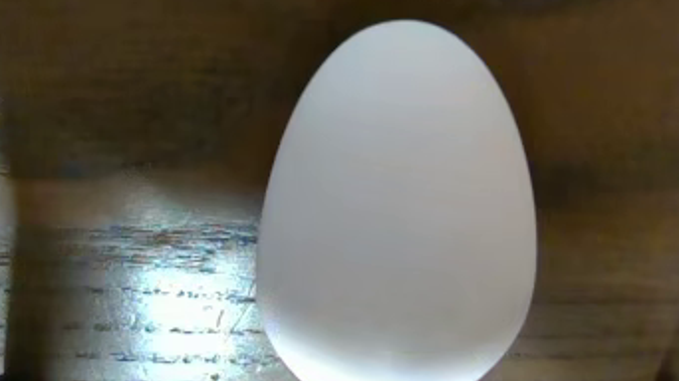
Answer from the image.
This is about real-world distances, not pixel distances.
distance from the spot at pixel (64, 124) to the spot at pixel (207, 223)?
2.1 centimetres

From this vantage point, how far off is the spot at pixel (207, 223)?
8.2 centimetres

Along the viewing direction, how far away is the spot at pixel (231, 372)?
9.2 centimetres

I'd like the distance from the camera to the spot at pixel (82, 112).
7.6 centimetres

